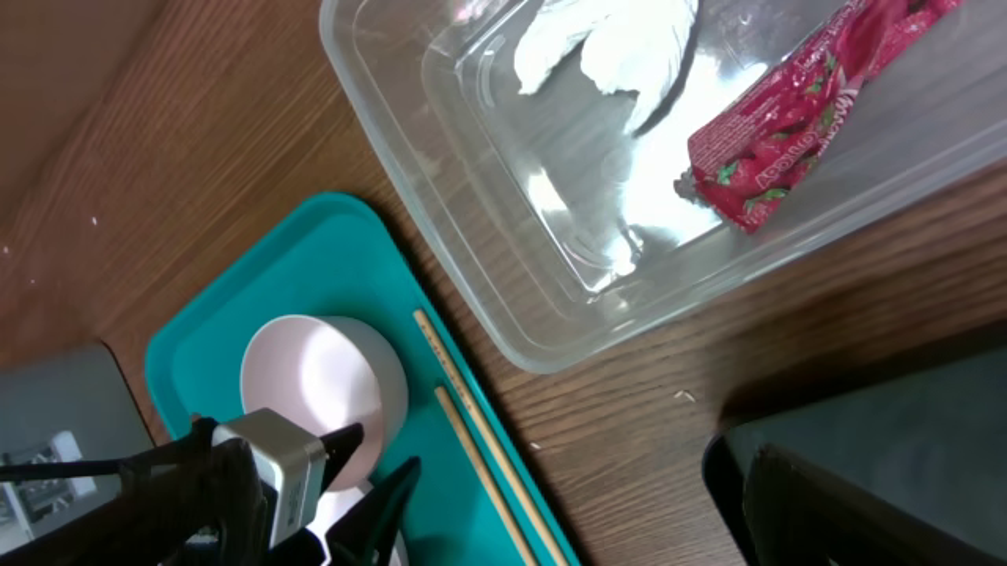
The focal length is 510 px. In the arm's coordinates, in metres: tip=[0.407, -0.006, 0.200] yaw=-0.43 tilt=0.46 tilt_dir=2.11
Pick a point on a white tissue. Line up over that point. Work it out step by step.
White tissue: pixel (634, 32)
Where the gripper would land: (607, 327)
Offset right in the image ≈ -0.006 m, after correcting for the viewing angle (in raw pixels, the point is right of the landing spot)
Offset up in the image ≈ 0.125 m
Image right, in the arm's axes = (cos(yaw), sin(yaw)) = (cos(-0.43), sin(-0.43)) = (0.909, -0.417)
Image up, in the arm's axes = (-sin(yaw), cos(yaw)) = (0.417, 0.909)
Move = offset right × image right + offset up × image up = -0.006 × (0.909, -0.417) + 0.125 × (0.417, 0.909) = (0.047, 0.116) m
Goal = tip + move = (0.407, -0.006) + (0.047, 0.116) = (0.454, 0.110) m
Distance to move = √(0.047² + 0.116²) = 0.125 m
Lined up already (within 0.02 m)? 0.125 ≥ 0.02, so no
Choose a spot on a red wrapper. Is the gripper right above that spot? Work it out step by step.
Red wrapper: pixel (757, 148)
Where the gripper would land: (607, 327)
Offset right in the image ≈ 0.050 m
Offset up in the image ≈ 0.069 m
Image right, in the arm's axes = (cos(yaw), sin(yaw)) = (cos(-0.43), sin(-0.43)) = (0.909, -0.417)
Image up, in the arm's axes = (-sin(yaw), cos(yaw)) = (0.417, 0.909)
Move = offset right × image right + offset up × image up = 0.050 × (0.909, -0.417) + 0.069 × (0.417, 0.909) = (0.074, 0.042) m
Goal = tip + move = (0.407, -0.006) + (0.074, 0.042) = (0.481, 0.036) m
Distance to move = √(0.074² + 0.042²) = 0.085 m
Lined up (within 0.02 m)? 0.085 ≥ 0.02, so no
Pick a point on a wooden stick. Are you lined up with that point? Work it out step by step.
Wooden stick: pixel (452, 371)
Where the gripper would land: (607, 327)
Offset right in the image ≈ -0.114 m
Offset up in the image ≈ -0.065 m
Image right, in the arm's axes = (cos(yaw), sin(yaw)) = (cos(-0.43), sin(-0.43)) = (0.909, -0.417)
Image up, in the arm's axes = (-sin(yaw), cos(yaw)) = (0.417, 0.909)
Move = offset right × image right + offset up × image up = -0.114 × (0.909, -0.417) + (-0.065) × (0.417, 0.909) = (-0.131, -0.012) m
Goal = tip + move = (0.407, -0.006) + (-0.131, -0.012) = (0.276, -0.018) m
Distance to move = √((-0.131)² + (-0.012)²) = 0.132 m
Lined up (within 0.02 m)? 0.132 ≥ 0.02, so no
